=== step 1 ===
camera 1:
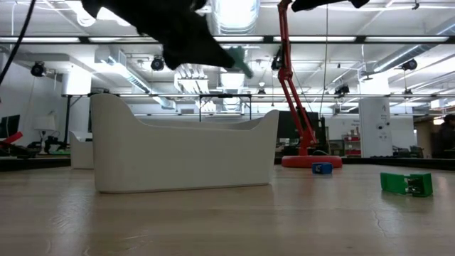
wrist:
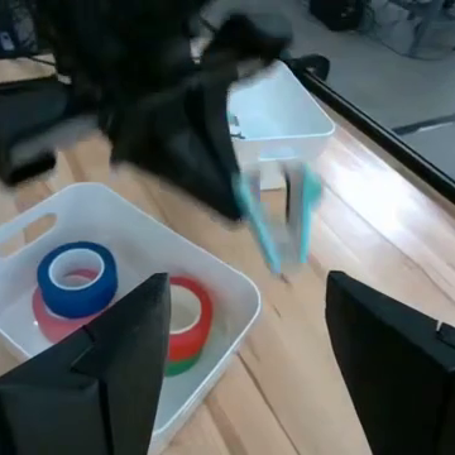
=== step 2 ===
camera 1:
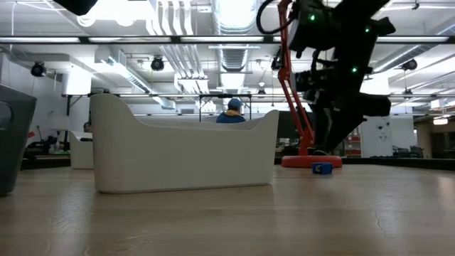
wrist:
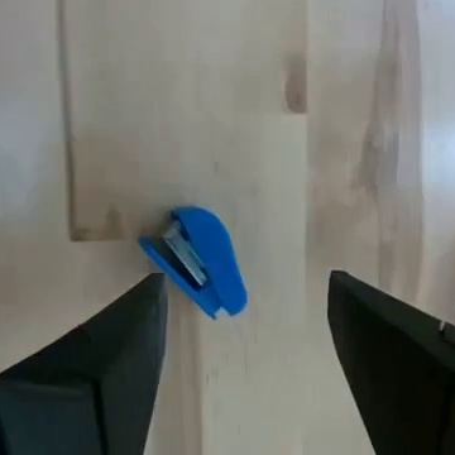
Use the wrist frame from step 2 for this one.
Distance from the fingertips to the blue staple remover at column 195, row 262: 3.0 cm.
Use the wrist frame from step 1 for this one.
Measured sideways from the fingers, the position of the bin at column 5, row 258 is 18.1 cm left.
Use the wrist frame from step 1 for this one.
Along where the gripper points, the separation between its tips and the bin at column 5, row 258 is 20.2 cm.
